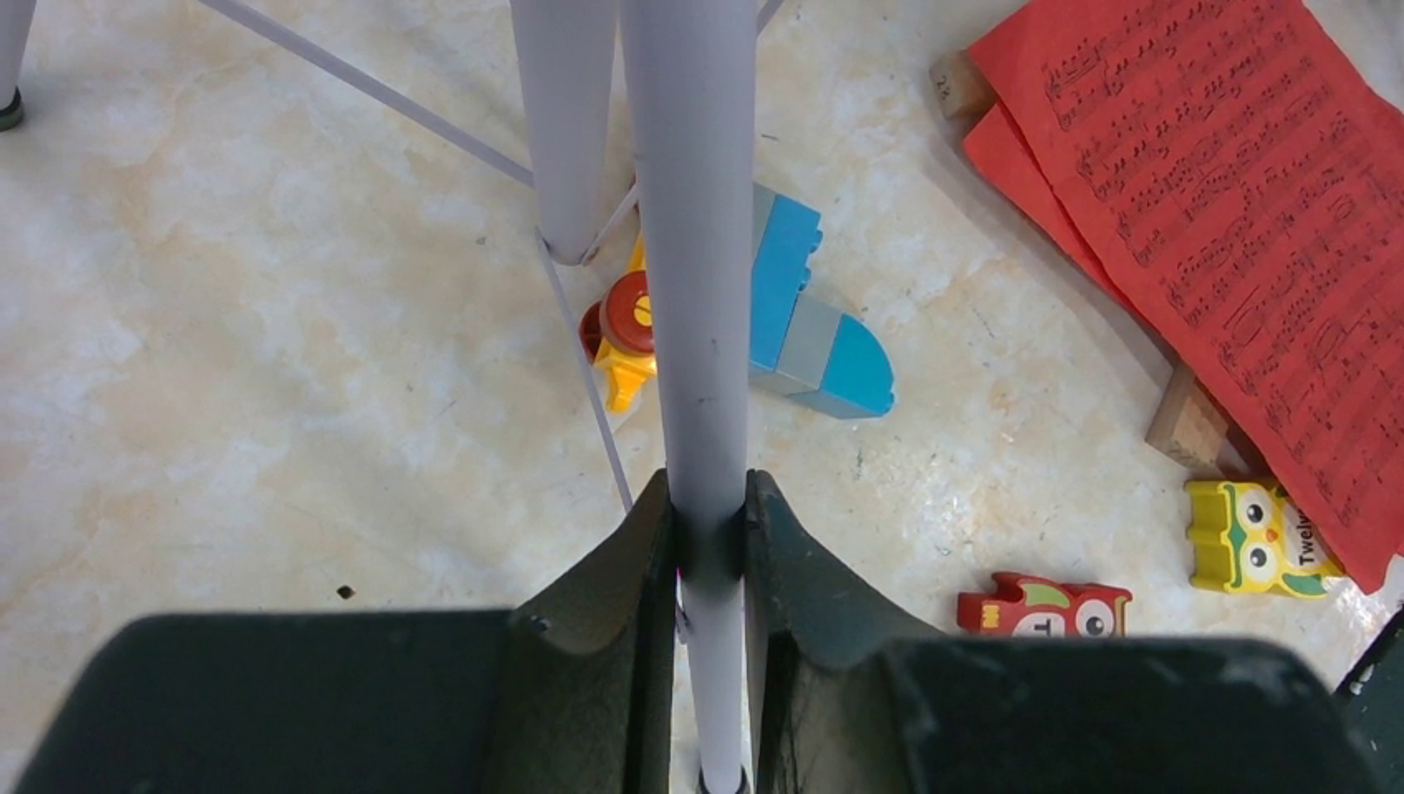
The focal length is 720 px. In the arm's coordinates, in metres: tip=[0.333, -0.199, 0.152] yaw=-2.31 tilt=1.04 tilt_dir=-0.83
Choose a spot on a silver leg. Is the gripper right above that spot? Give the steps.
Silver leg: pixel (689, 40)
Where the gripper would land: (660, 502)
Offset right in the image ~ -0.015 m (as if seen from straight overhead; perspective puts the point's pixel right of the landing spot)
Offset up in the image ~ 0.039 m
Image right, in the arm's axes = (cos(yaw), sin(yaw)) = (cos(-2.31), sin(-2.31)) = (-0.674, -0.739)
Image up, in the arm's axes = (-sin(yaw), cos(yaw)) = (0.739, -0.674)
Move = offset right * image right + offset up * image up = -0.015 * (-0.674, -0.739) + 0.039 * (0.739, -0.674) = (0.039, -0.015) m
New position = tip + move = (0.333, -0.199) + (0.039, -0.015) = (0.372, -0.214) m
Distance to move = sqrt(0.039**2 + (-0.015)**2) = 0.042 m
Lined up (within 0.02 m)? 0.042 >= 0.02, so no
